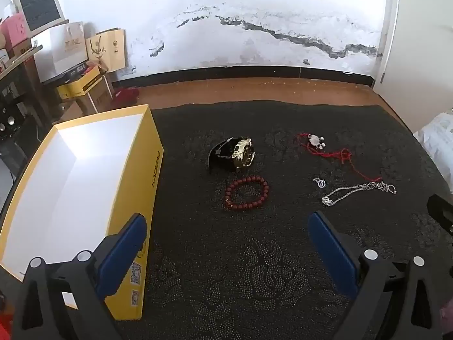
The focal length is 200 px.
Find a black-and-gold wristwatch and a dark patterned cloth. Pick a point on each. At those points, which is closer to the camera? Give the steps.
Black-and-gold wristwatch: at (234, 152), depth ≈ 31.9 cm
Dark patterned cloth: at (256, 287), depth ≈ 21.1 cm
Comparison: 21.1 < 31.9
Closer to the camera: dark patterned cloth
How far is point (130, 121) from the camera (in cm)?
32.2
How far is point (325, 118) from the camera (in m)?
0.44
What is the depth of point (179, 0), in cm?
109.2
